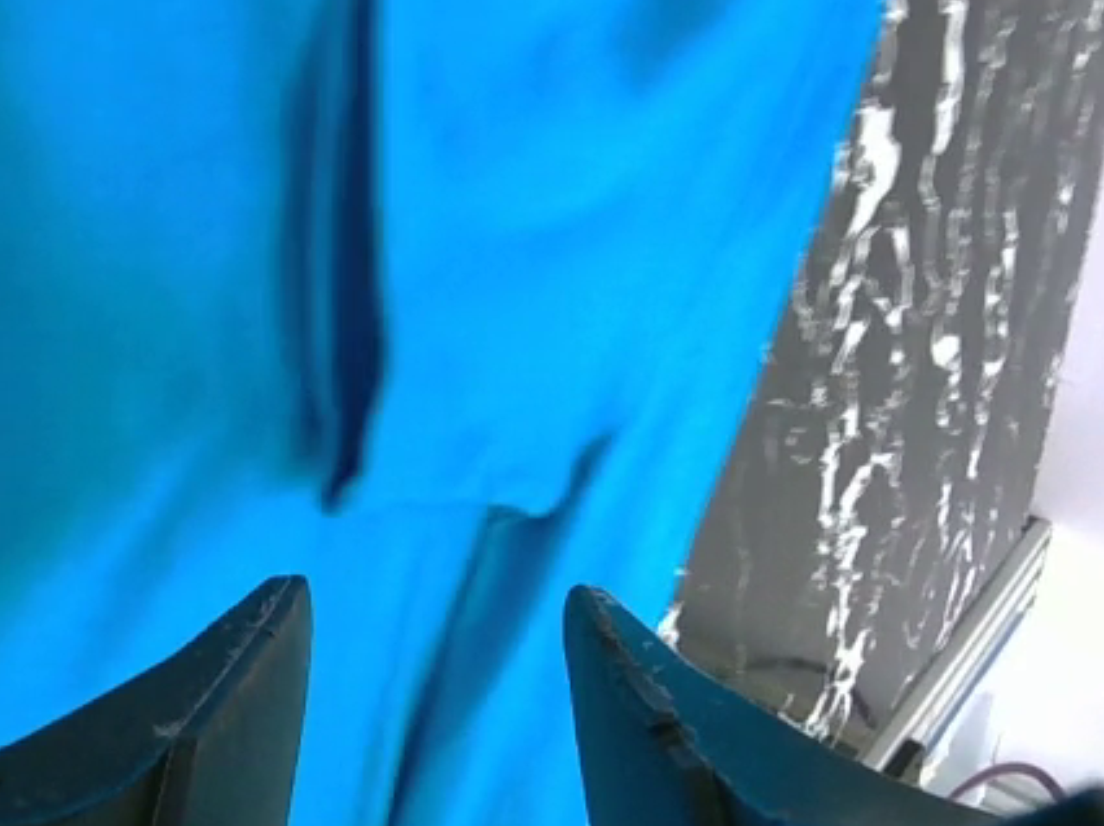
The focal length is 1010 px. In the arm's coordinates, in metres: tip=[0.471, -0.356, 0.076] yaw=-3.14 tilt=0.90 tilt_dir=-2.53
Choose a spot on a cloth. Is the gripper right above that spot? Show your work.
Cloth: pixel (345, 195)
Spot straight below the gripper: (248, 500)
Offset right in the picture: about 0.021 m
Offset up in the picture: about 0.051 m
Picture right, in the arm's axes = (cos(yaw), sin(yaw)) = (cos(-3.14), sin(-3.14)) = (-1.000, -0.002)
Picture up, in the arm's axes = (-sin(yaw), cos(yaw)) = (0.002, -1.000)
Move = offset right * picture right + offset up * picture up = 0.021 * (-1.000, -0.002) + 0.051 * (0.002, -1.000) = (-0.021, -0.051) m
Goal = tip + move = (0.471, -0.356) + (-0.021, -0.051) = (0.450, -0.407) m
Distance to move = sqrt((-0.021)^2 + (-0.051)^2) = 0.055 m
Lined up (within 0.02 m)? 0.055 >= 0.02, so no
